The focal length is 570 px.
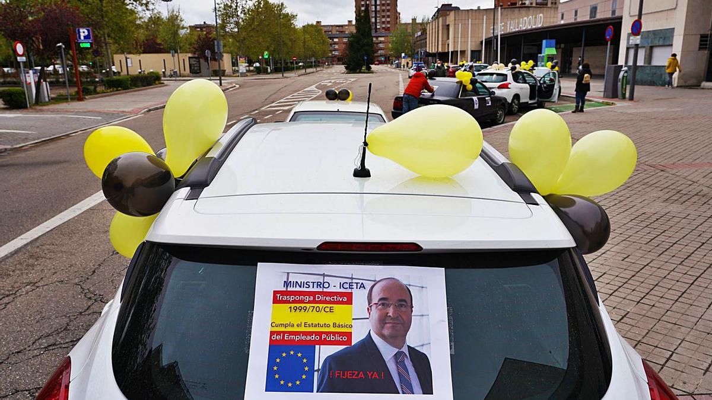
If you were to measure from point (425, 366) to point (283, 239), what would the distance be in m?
0.55

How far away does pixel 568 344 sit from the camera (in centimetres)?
170

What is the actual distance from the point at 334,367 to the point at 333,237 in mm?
369

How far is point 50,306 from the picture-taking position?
5008 millimetres

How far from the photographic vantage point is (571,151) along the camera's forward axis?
320 cm

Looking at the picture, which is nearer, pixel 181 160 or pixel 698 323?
pixel 181 160

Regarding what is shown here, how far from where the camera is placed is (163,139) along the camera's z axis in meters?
15.7

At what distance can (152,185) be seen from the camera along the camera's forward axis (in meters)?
2.46

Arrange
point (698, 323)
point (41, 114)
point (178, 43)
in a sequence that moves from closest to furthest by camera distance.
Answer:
1. point (698, 323)
2. point (41, 114)
3. point (178, 43)

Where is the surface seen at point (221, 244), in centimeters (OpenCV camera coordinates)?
(-40, 13, 168)

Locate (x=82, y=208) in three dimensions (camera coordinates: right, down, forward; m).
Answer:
(-4.05, 0.13, 8.47)

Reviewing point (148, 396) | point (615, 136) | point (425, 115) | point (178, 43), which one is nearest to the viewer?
point (148, 396)

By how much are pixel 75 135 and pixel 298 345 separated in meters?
18.2

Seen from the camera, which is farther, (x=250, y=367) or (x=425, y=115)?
(x=425, y=115)

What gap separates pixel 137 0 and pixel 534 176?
38.9 meters

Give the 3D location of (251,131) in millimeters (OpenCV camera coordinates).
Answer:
(-572, -375, 3141)

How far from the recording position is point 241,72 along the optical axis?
6575 cm

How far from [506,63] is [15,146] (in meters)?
64.9

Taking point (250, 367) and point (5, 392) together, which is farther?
point (5, 392)

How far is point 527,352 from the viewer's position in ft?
5.56

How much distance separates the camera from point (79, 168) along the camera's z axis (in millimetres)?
11906

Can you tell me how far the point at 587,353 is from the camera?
5.54 ft

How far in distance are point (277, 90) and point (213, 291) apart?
35.5 metres
